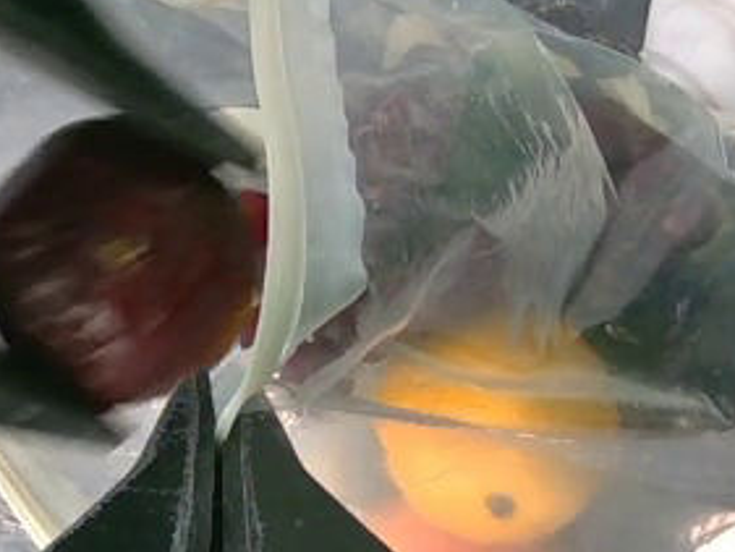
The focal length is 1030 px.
what depth is point [105, 341] at
Measure in inches. Format: JSON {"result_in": 6.7}
what depth is point [516, 341] at
Measure in inches. Format: JSON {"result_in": 10.7}
what depth is point [294, 30] at
Measure in inches. Format: JSON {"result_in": 6.1}
what depth is point [3, 336] at
Measure in inches. Format: JSON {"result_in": 6.7}
what depth is point [563, 430] at
Measure in inches. Format: JSON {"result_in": 10.9}
what depth is point [524, 396] at
Measure in inches. Format: JSON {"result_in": 10.7}
Would point [697, 443] be more than 20 inches from the camera in this shot? Format: JSON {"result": false}
How far does point [3, 336] sit from point [697, 443], in inches? Format: JSON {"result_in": 8.4}
